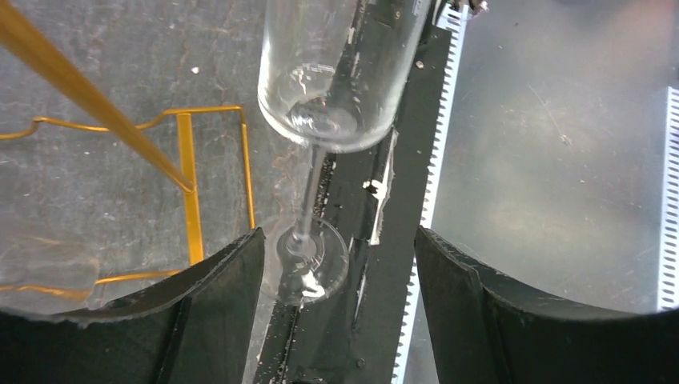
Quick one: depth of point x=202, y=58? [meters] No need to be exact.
~0.38 m.

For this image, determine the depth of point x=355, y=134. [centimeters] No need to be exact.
~14 cm.

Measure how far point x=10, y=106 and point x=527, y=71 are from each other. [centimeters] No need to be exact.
~59 cm.

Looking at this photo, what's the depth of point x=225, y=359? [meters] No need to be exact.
~0.10 m.

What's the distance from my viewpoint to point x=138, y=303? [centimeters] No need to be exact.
~7 cm.

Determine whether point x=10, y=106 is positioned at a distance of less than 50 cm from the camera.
Yes.

